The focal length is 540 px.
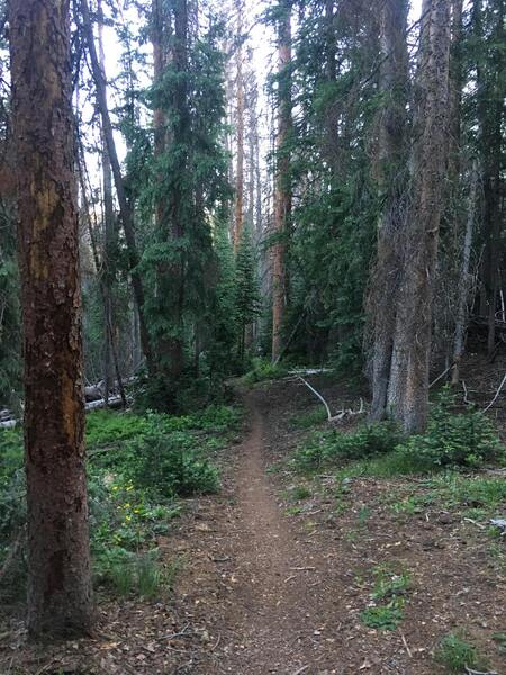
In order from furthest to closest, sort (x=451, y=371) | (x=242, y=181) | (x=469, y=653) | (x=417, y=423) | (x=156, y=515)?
(x=242, y=181) → (x=451, y=371) → (x=417, y=423) → (x=156, y=515) → (x=469, y=653)

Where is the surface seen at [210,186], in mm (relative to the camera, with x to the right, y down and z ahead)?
(-1198, -4295, 15469)

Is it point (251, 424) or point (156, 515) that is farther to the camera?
point (251, 424)

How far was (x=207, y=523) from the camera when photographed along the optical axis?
672cm

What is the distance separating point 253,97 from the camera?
49.6 ft

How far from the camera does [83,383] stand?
12.3 ft

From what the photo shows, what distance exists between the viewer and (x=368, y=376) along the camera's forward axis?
13.0m

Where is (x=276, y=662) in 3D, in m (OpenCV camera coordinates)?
(0.17, 2.39, 4.01)

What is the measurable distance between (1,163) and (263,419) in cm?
1154

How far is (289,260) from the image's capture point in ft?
62.6

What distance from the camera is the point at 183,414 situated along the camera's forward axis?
1534 centimetres

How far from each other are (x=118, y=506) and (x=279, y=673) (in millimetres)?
3147

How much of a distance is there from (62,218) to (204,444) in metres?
9.07

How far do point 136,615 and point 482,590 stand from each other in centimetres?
280

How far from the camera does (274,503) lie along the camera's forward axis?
7742 mm

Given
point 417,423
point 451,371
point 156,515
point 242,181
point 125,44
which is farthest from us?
point 242,181

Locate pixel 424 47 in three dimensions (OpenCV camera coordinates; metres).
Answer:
(2.59, -4.37, 8.22)

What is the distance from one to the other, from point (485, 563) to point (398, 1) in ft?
30.4

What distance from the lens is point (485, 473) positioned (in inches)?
286

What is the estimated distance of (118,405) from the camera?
18.9m

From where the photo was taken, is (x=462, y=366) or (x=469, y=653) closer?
(x=469, y=653)

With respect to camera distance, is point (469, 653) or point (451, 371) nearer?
point (469, 653)

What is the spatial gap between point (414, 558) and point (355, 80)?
8002mm
